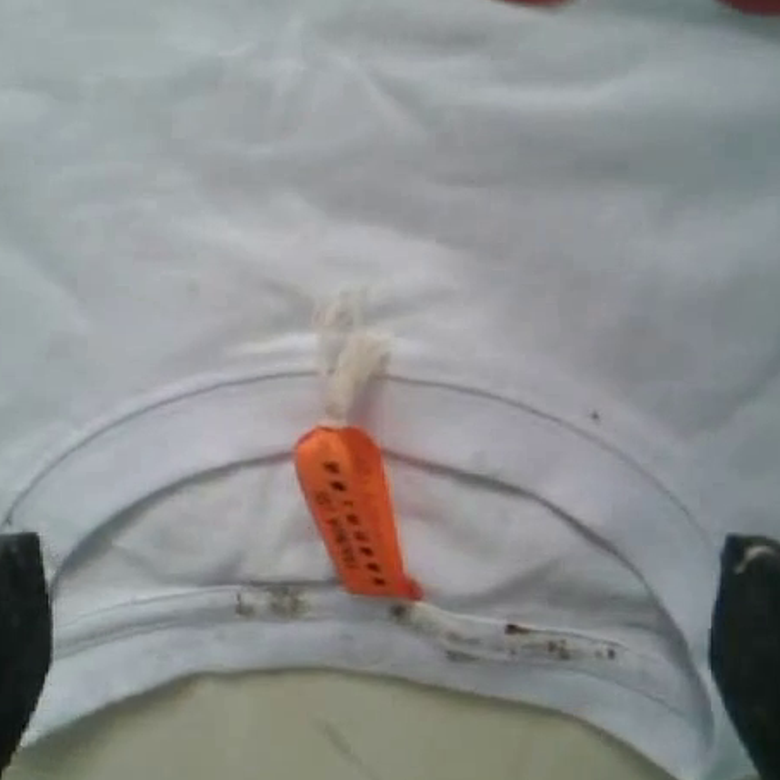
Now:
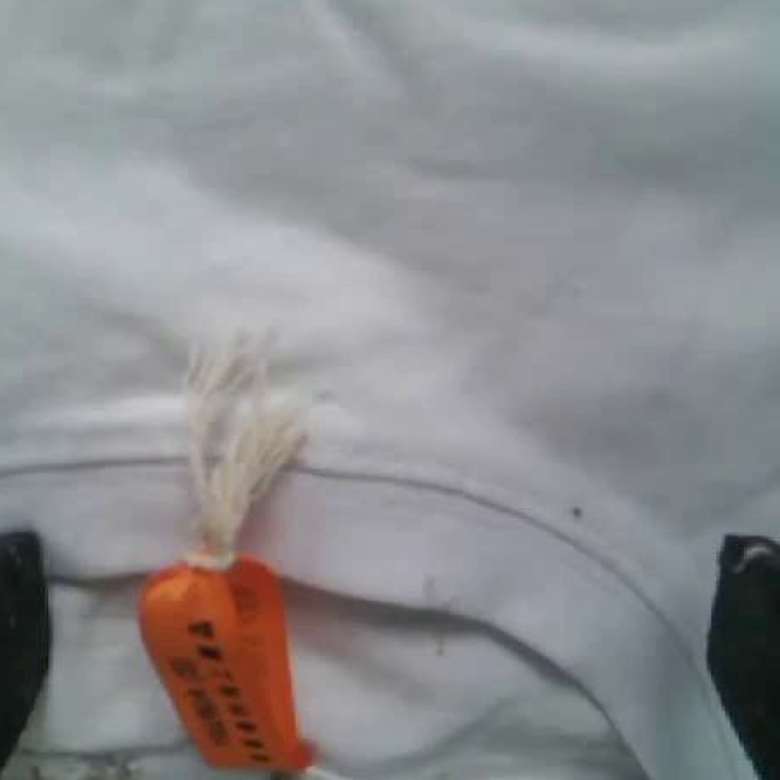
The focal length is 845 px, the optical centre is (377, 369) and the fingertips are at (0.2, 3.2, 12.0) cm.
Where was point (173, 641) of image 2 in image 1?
[315, 477]
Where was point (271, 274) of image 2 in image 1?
[360, 253]
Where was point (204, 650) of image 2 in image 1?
[334, 483]
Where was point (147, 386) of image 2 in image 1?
[290, 326]
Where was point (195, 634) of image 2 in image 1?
[328, 471]
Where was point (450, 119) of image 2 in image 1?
[463, 150]
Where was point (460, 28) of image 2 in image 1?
[461, 92]
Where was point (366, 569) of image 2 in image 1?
[440, 448]
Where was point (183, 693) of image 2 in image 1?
[324, 521]
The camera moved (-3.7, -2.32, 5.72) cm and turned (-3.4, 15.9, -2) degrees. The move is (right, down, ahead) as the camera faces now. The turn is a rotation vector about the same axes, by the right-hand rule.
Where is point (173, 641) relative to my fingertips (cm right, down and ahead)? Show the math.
Same point in image 1: (315, 477)
Lens distortion: small
Without the rotation = (315, 477) rotated by (3.4, -15.9, 2) degrees = (66, 425)
Disparity in y = 425 - 641 = -216 px
Pixels from centre = 425 - 369 = 56 px
Depth = (focal length * move down - pixels from centre * move ahead) / disparity = (845 * (-2.32) - 56 * 5.72) / (-216) = (-1960.4 - 320.32) / (-216) = -2280.72 / (-216) = 10.6 cm
Right of the camera = (x - centre x) * depth / focal length = (173 - 377) * 10.6 / 845 = -2.6 cm
Down from the camera = (y - centre y) * depth / focal length = (641 - 369) * 10.6 / 845 = 3.4 cm
Offset = (right, down, depth) - fingertips = (-2.6, 3.4, 10.6) - (0.2, 3.2, 12.0) = (-2.8, 0.2, -1.4) cm
Would the fingertips close on that exact spot? maybe
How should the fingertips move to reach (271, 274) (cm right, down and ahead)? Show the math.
Same point in image 1: (360, 253)
Lens distortion: small
Without the rotation = (360, 253) rotated by (3.4, -15.9, 2) degrees = (122, 190)
Disparity in x = 122 - 271 = -149 px
Pixels from centre = 122 - 377 = -255 px
Depth = (focal length * move right - pixels from centre * move ahead) / disparity = (845 * (-3.7) - (-255) * 5.72) / (-149) = (-3126.5 - (-1458.6)) / (-149) = -1667.9 / (-149) = 11.2 cm
Right of the camera = (x - centre x) * depth / focal length = (271 - 377) * 11.2 / 845 = -1.4 cm
Down from the camera = (y - centre y) * depth / focal length = (274 - 369) * 11.2 / 845 = -1.3 cm
Offset = (right, down, depth) - fingertips = (-1.4, -1.3, 11.2) - (0.2, 3.2, 12.0) = (-1.6, -4.5, -0.8) cm
Would the fingertips close on that exact spot? no
